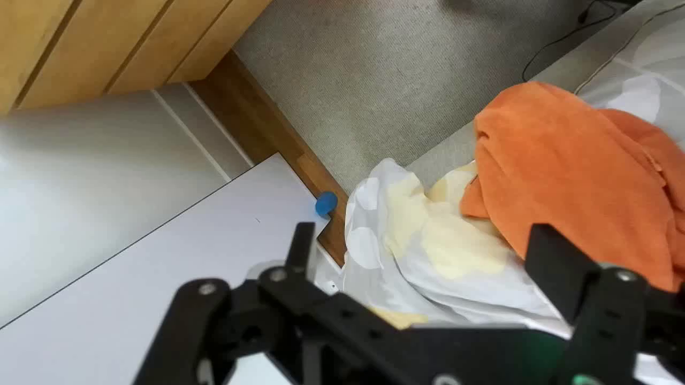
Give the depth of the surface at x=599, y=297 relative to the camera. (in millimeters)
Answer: 97
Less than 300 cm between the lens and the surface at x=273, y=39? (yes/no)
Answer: Yes.
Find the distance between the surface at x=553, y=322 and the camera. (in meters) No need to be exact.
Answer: 0.73
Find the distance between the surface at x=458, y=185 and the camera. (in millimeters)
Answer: 805
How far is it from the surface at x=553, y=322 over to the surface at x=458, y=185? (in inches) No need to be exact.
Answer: 12
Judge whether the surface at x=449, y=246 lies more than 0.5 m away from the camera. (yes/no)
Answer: Yes.
